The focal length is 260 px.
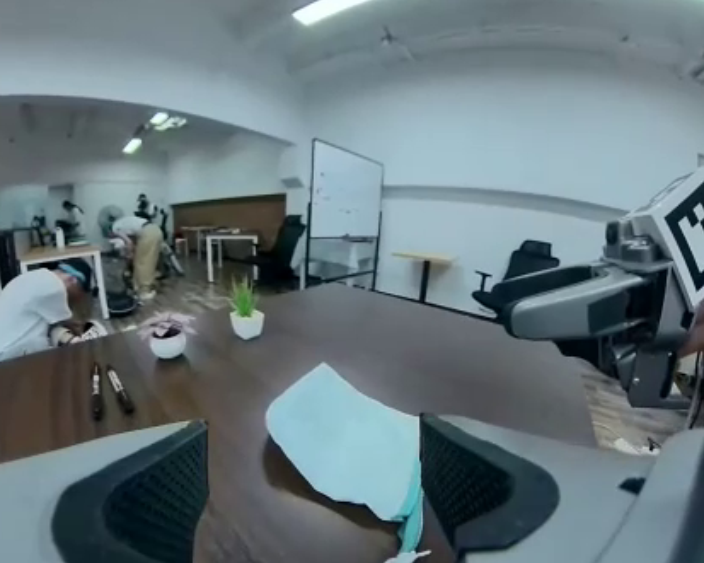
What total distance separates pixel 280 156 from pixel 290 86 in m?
1.069

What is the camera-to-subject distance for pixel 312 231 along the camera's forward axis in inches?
88.98

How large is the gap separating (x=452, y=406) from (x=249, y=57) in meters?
3.897

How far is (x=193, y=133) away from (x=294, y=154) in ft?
9.203

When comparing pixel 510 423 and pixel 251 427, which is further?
pixel 510 423

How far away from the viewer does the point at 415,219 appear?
303.0 cm

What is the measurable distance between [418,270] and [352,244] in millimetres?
882

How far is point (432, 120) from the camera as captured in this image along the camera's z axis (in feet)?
8.810

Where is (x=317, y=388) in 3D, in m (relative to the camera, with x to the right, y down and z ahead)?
(-0.036, 0.118, 0.269)

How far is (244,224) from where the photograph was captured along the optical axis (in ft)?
14.579

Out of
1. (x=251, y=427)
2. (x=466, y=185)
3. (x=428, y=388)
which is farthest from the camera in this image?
(x=466, y=185)

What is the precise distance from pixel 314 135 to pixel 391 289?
2.401m

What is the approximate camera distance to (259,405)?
1.005ft

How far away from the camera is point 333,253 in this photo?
9.688 ft

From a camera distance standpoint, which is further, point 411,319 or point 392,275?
point 392,275

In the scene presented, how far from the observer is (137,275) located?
237.1 centimetres

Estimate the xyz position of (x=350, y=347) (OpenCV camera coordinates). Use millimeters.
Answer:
(-2, 130, 501)

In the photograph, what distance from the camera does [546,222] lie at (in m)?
2.381

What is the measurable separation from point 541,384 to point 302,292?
2.247ft

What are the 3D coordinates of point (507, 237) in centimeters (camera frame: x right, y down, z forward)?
(165.2, -46.6, 259.5)

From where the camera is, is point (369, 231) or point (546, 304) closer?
point (546, 304)

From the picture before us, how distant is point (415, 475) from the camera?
0.211 metres

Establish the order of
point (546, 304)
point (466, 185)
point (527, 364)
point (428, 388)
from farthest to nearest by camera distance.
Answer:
point (466, 185) → point (527, 364) → point (428, 388) → point (546, 304)
